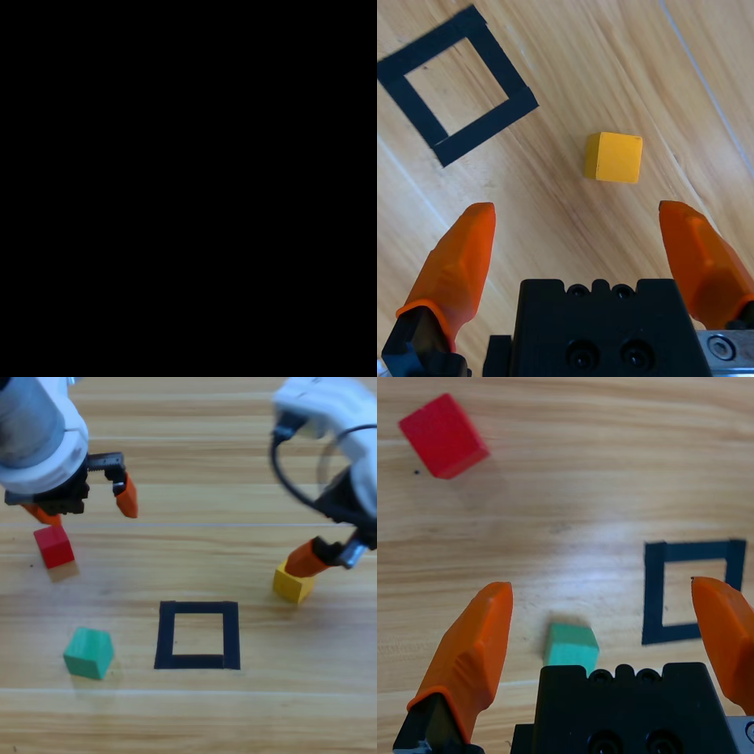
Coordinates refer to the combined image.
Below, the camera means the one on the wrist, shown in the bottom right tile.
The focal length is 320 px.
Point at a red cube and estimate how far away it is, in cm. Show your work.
Position in the image: (443, 435)
Opposite edges: (418, 455), (470, 421)
Size in the image = √((470 − 418)² + (455 − 421)²) = 62 px
Real size ≈ 4.1 cm
Distance from the camera = focal length × real size ÷ size in the image = 320 × 4.1 ÷ 62 = 21.2 cm
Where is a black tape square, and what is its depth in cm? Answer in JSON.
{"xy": [694, 550], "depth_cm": 30.0}
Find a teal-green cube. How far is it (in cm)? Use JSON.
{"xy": [570, 645], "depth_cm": 26.1}
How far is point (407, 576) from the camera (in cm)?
26.9
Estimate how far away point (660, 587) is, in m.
0.304
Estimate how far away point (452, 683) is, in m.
0.085
